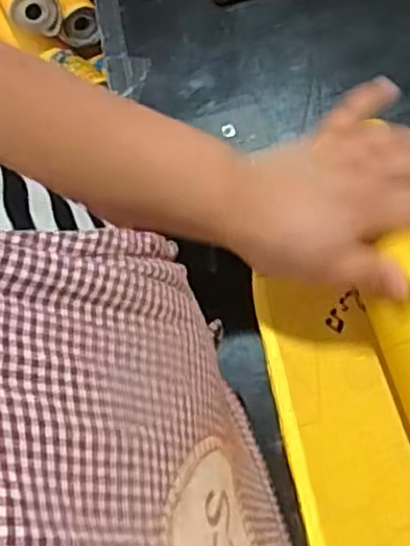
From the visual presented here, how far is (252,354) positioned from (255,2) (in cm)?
30.3

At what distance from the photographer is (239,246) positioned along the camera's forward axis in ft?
1.42

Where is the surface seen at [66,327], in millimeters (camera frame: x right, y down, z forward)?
(-43, 15, 236)

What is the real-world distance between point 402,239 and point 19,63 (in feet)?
0.81

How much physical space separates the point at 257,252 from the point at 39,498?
0.25 meters

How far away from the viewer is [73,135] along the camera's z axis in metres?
0.40

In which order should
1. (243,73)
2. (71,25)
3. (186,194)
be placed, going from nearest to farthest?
(186,194)
(243,73)
(71,25)

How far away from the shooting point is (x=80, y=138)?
1.318 ft

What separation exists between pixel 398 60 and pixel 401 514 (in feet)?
1.09

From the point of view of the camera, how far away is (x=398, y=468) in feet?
1.47

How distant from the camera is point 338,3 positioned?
572 mm

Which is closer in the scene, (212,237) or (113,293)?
(113,293)

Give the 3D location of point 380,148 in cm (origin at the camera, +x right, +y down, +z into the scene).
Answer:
(11.0, -7.7, 43.3)

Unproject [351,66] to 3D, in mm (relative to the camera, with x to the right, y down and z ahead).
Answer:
(119, -168, 553)

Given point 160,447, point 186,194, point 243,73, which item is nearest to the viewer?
point 160,447

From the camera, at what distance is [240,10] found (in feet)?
1.93

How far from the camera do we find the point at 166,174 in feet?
1.34

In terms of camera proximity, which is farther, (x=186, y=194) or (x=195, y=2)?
(x=195, y=2)

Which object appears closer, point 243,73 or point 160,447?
point 160,447

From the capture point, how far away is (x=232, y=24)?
58.1 centimetres

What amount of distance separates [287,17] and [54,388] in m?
0.45

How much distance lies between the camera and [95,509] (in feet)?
0.72

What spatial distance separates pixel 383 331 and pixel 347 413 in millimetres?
68
